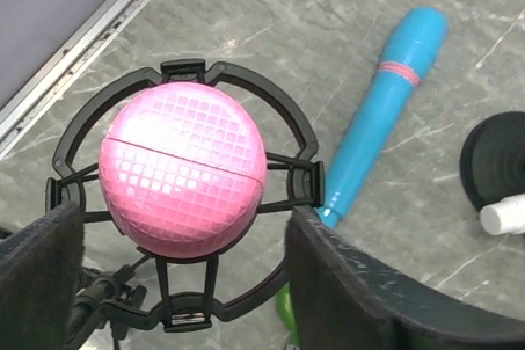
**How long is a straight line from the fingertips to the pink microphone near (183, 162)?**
4.4 centimeters, roughly.

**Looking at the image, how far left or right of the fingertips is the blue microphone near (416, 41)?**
Around 18.9 centimeters right.

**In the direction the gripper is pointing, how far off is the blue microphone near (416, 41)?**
27.5 centimeters ahead.

